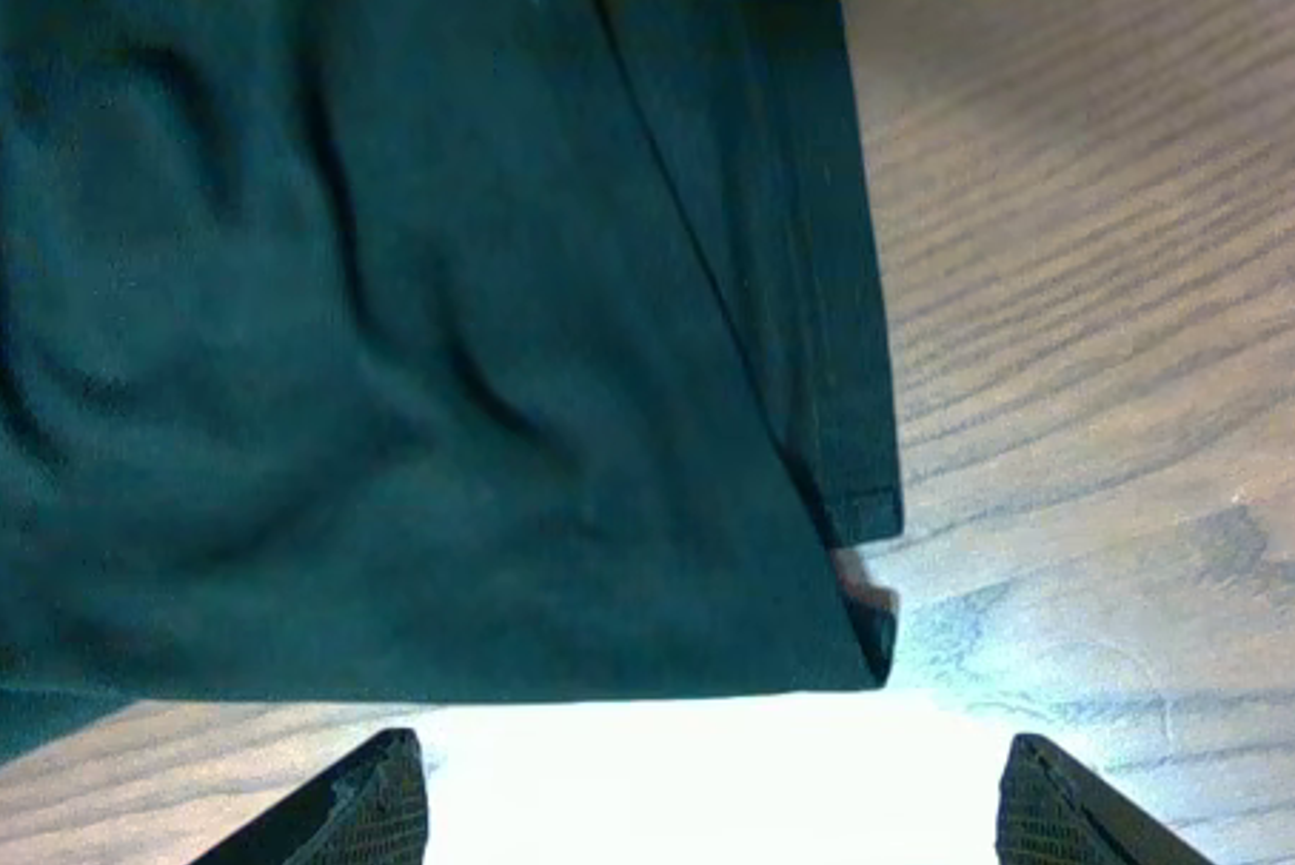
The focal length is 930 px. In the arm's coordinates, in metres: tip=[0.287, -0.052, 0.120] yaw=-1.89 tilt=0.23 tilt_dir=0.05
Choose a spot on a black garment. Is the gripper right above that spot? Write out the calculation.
Black garment: at (352, 381)
Going straight down, the gripper lands at: (762, 491)
Error right in the picture: about -0.102 m
Error up in the picture: about 0.025 m
Picture right, in the arm's axes = (cos(yaw), sin(yaw)) = (cos(-1.89), sin(-1.89)) = (-0.314, -0.949)
Picture up, in the arm's axes = (-sin(yaw), cos(yaw)) = (0.949, -0.314)
Move = error right * picture right + error up * picture up = -0.102 * (-0.314, -0.949) + 0.025 * (0.949, -0.314) = (0.056, 0.089) m
Target = tip + move = (0.287, -0.052) + (0.056, 0.089) = (0.343, 0.037) m
Length of the move = sqrt(0.056^2 + 0.089^2) = 0.105 m
Lined up (within 0.02 m)? 0.105 >= 0.02, so no
